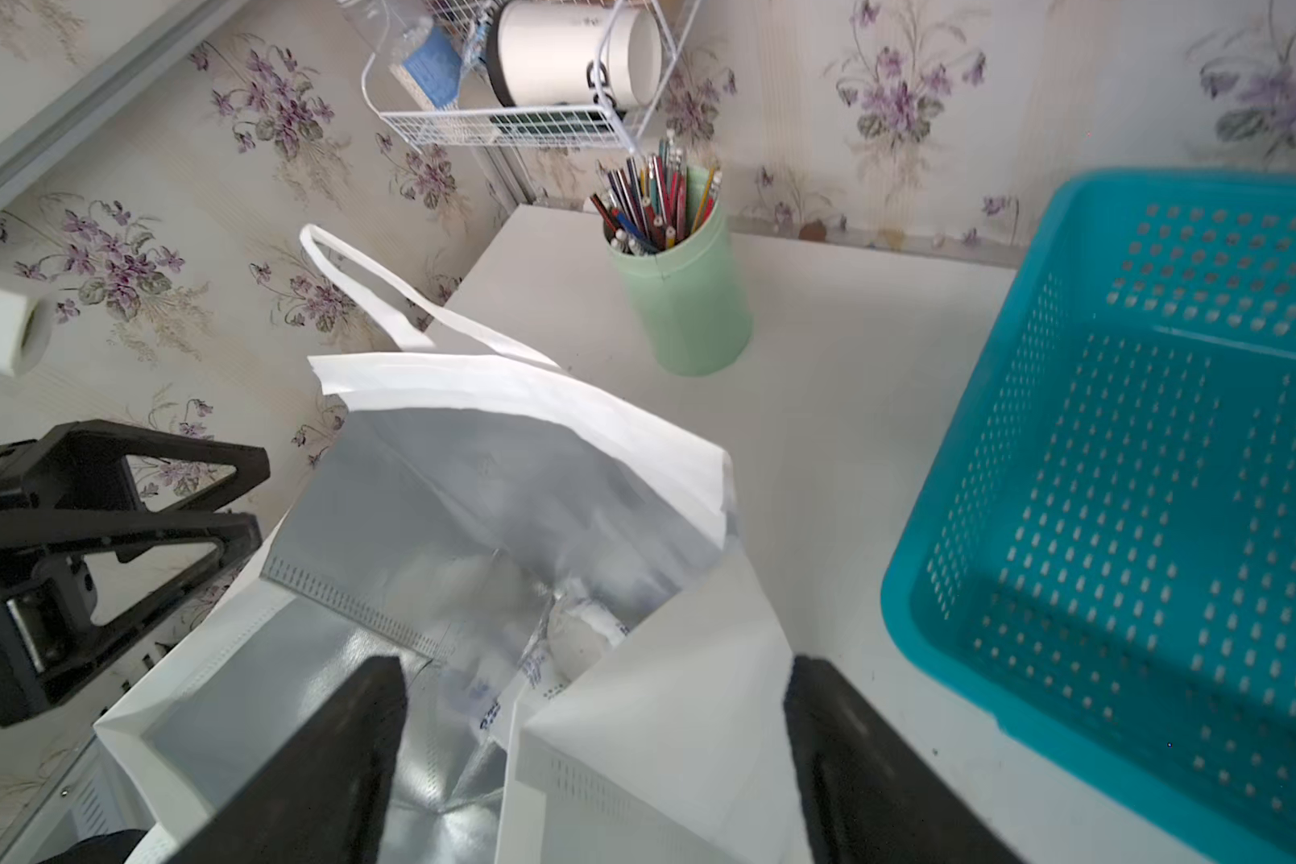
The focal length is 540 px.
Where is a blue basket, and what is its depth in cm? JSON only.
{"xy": [1120, 587], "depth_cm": 33.1}
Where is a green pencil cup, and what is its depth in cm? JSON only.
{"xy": [685, 285], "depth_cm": 44.5}
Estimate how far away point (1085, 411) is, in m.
0.390
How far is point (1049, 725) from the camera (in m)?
0.240
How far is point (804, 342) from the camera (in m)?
0.512
